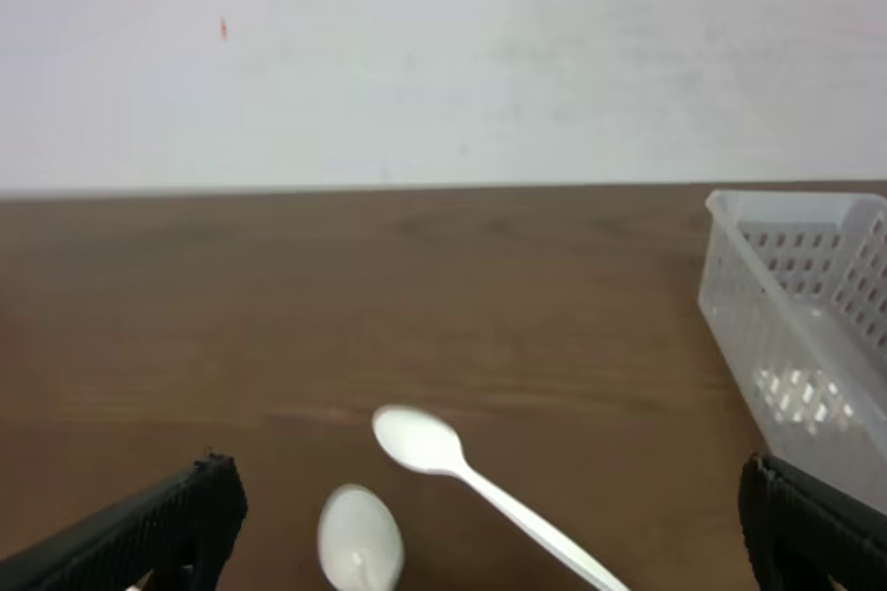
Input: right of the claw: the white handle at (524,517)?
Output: Yes.
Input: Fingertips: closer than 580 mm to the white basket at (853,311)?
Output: Yes.
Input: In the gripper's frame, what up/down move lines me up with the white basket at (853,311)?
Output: 11 cm down.
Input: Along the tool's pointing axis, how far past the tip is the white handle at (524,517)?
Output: Roughly 12 cm.
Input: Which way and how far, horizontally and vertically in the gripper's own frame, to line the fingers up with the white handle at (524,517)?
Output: 2 cm right, then 14 cm down.
